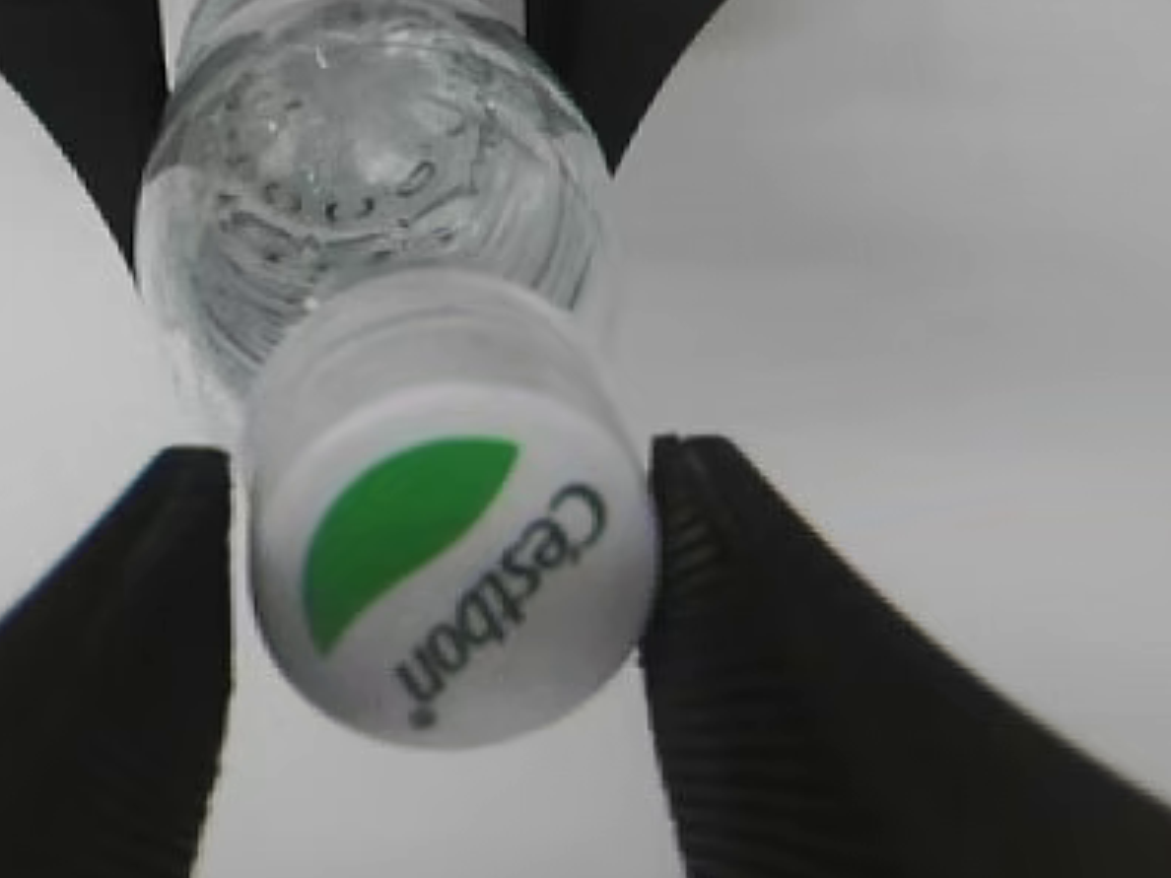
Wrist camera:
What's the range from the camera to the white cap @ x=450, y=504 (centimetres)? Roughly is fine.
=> From the viewpoint of this photo, the white cap @ x=450, y=504 is 10 centimetres away.
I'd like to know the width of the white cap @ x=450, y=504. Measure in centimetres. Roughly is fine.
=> Edge to edge, the white cap @ x=450, y=504 spans 3 centimetres.
